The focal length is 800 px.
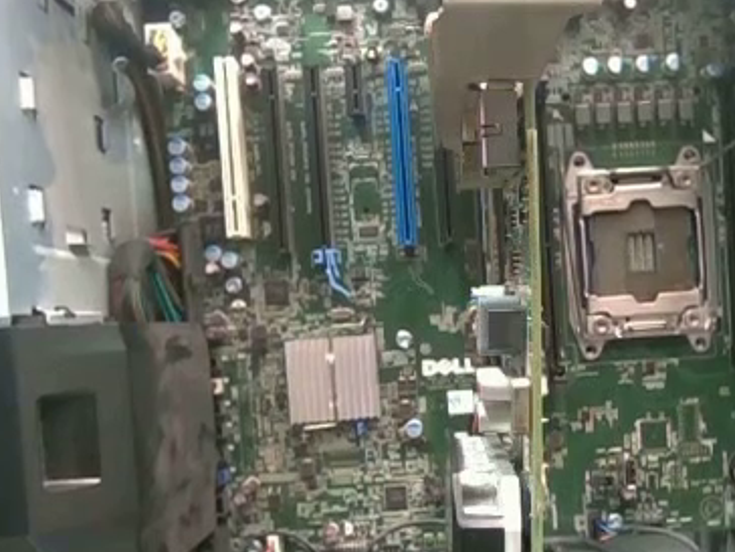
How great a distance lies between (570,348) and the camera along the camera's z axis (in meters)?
0.389

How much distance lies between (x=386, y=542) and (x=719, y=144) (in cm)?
26.1

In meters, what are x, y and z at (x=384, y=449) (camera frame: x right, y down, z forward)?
(0.009, 0.087, 0.395)

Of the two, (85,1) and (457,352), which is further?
(457,352)

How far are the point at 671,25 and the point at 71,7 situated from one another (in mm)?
274

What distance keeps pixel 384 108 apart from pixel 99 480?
0.222m

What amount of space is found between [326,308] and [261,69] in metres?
0.120

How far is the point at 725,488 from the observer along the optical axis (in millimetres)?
380

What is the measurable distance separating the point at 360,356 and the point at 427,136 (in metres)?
0.113

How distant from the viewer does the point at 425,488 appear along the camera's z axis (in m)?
0.392

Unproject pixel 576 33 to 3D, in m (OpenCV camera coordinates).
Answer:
(0.104, -0.120, 0.398)

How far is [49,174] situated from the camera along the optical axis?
303 millimetres

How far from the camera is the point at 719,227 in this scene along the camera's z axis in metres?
0.387

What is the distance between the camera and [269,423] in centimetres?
39.9

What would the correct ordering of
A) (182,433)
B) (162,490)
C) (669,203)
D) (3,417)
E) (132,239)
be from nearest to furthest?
(3,417) → (162,490) → (182,433) → (132,239) → (669,203)

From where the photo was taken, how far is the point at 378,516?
393 millimetres

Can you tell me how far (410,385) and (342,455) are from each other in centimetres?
4.9

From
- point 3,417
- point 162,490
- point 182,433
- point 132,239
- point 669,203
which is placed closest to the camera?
point 3,417

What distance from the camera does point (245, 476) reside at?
39.9cm

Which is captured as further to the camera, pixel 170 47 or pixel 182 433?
pixel 170 47

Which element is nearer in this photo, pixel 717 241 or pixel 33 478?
pixel 33 478

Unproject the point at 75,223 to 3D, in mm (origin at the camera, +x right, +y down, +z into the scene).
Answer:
(-111, -19, 321)

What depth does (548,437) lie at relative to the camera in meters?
0.388
